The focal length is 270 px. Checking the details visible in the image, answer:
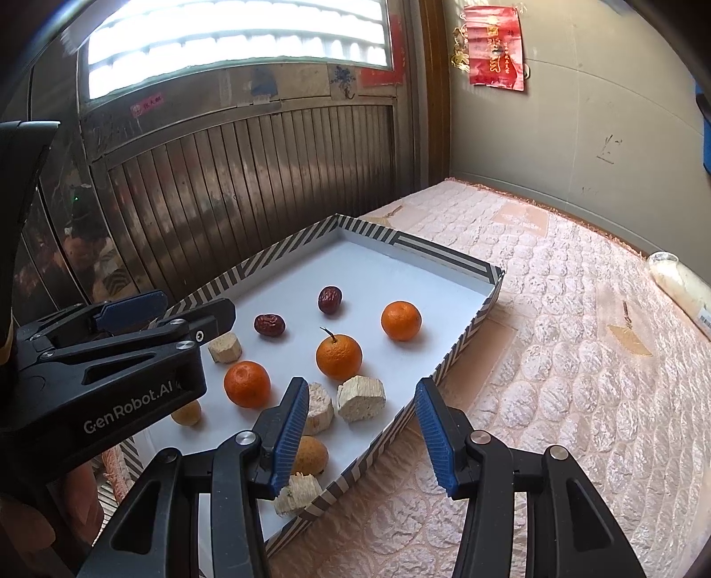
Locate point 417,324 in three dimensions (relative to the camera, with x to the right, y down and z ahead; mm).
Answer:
(47, 7, 208)

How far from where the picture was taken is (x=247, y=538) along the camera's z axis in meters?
0.039

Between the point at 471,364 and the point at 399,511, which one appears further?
the point at 471,364

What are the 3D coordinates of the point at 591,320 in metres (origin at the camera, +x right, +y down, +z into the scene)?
(0.255, 0.005, 0.217)

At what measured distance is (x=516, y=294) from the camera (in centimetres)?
25.5

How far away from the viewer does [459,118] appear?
606 mm

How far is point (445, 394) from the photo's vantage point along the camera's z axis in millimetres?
182

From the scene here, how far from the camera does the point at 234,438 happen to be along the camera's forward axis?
0.073m

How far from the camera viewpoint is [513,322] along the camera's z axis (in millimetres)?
227

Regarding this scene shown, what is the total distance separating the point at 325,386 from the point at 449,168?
0.800 meters

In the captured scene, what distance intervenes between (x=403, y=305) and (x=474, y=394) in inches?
3.45

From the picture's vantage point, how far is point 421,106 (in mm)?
559

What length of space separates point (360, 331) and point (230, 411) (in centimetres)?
12.5

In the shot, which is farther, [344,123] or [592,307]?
[344,123]

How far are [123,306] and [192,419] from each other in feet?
0.306

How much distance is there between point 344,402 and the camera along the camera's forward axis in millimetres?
158

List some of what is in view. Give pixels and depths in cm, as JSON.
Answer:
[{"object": "striped tray", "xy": [443, 326], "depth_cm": 22.9}]

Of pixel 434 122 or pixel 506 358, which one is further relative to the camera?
pixel 434 122
